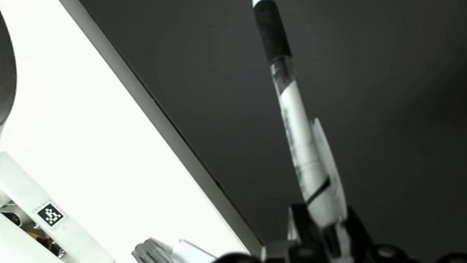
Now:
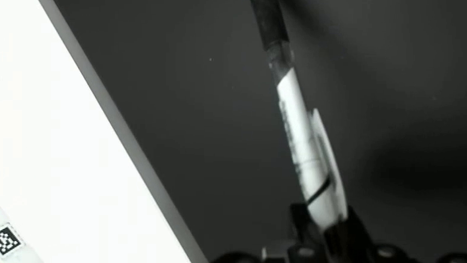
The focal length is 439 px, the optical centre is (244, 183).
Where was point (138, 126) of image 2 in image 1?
[158, 95]
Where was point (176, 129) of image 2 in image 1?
[191, 92]
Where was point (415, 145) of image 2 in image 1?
[378, 74]
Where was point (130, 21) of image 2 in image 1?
[144, 9]
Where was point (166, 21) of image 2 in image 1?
[174, 5]
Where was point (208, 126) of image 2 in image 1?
[217, 85]
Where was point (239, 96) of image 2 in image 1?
[239, 57]
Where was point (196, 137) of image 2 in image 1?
[208, 96]
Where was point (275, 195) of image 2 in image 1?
[277, 132]
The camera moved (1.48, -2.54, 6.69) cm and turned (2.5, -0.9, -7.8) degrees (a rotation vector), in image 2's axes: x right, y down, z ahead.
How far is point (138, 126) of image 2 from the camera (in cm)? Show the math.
In image 1: (158, 95)
Lens distortion: small
With the camera's turn undone = (158, 95) rotated by (-2.5, 0.9, 7.8) degrees = (177, 105)
Shift in x = 177 - 138 = 39 px
Pixels from centre = 177 - 244 = -67 px
Depth = (focal length * move right - pixels from centre * move ahead) / shift = (439 * 1.48 - (-67) * 6.69) / 39 = (649.72 - (-448.23)) / 39 = 1097.95 / 39 = 28.2 cm
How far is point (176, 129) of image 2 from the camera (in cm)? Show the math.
In image 1: (191, 92)
Lens distortion: small
With the camera's turn undone = (191, 92) rotated by (-2.5, 0.9, 7.8) degrees = (210, 106)
Shift in x = 210 - 176 = 34 px
Pixels from centre = 210 - 244 = -34 px
Depth = (focal length * move right - pixels from centre * move ahead) / shift = (439 * 1.48 - (-34) * 6.69) / 34 = (649.72 - (-227.46)) / 34 = 877.18 / 34 = 25.8 cm
